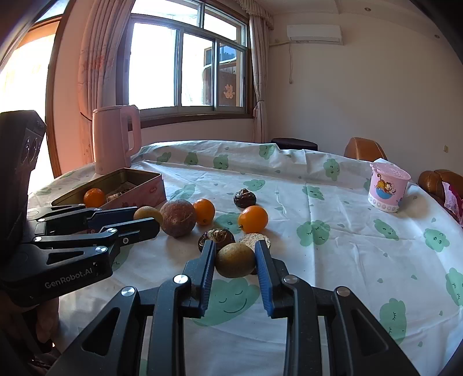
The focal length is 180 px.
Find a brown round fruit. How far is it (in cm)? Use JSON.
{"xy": [179, 214], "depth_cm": 20.0}
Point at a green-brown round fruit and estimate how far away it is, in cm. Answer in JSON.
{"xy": [145, 212], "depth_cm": 15.0}
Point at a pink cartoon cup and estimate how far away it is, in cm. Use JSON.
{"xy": [385, 179], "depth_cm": 25.3}
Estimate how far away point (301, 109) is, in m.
2.135
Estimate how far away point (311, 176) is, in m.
0.390
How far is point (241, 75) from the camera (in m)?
1.967
